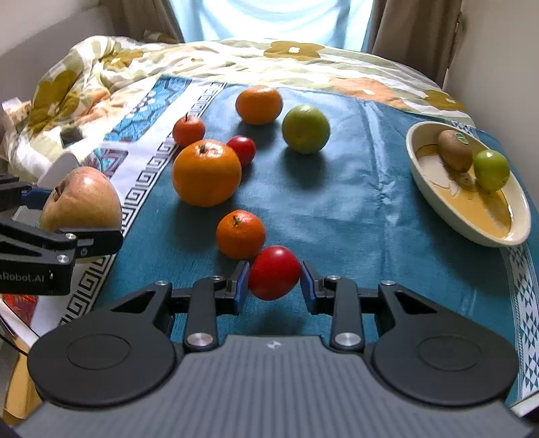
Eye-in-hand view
<question>Which is more compact in actual size, the small red tomato seen at column 276, row 271 or the green apple seen at column 306, row 128?</question>
<answer>The small red tomato</answer>
<question>Is the large russet apple seen at column 85, row 199 positioned on the right or on the left of the bowl seen at column 421, row 134, as seen in the image?</question>
<answer>Left</answer>
<question>Tell me whether the bowl seen at column 421, row 134 is left or right of the small red tomato seen at column 276, row 271 in the image.</question>
<answer>Right</answer>
